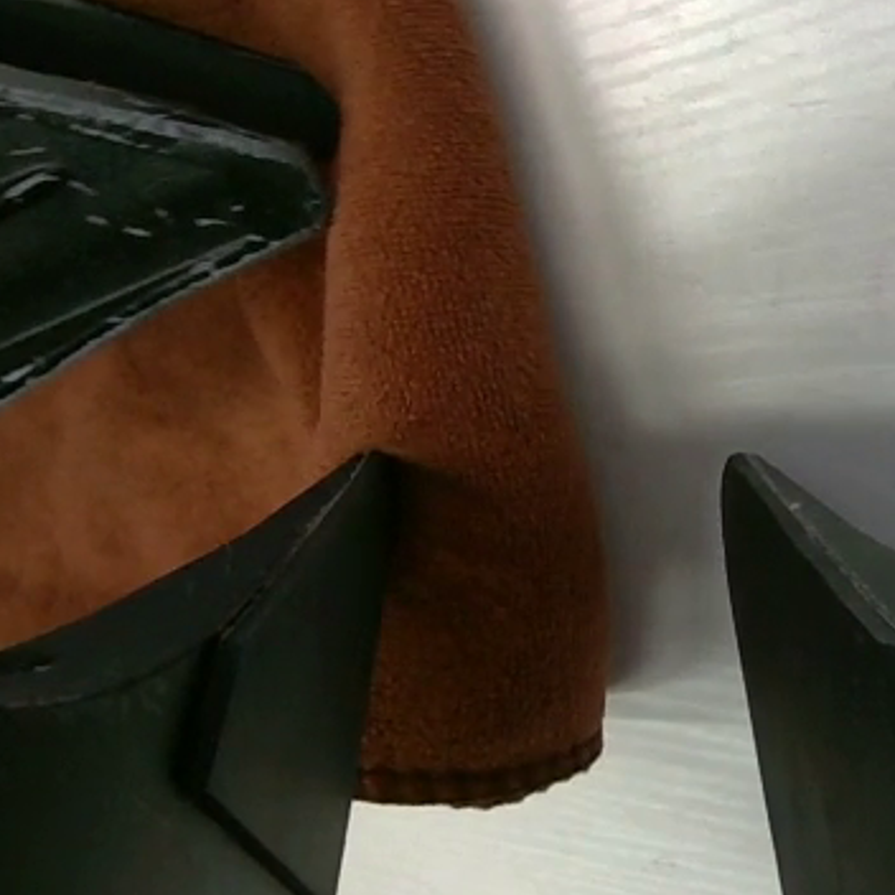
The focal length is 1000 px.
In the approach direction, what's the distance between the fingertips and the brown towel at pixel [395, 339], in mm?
13 mm
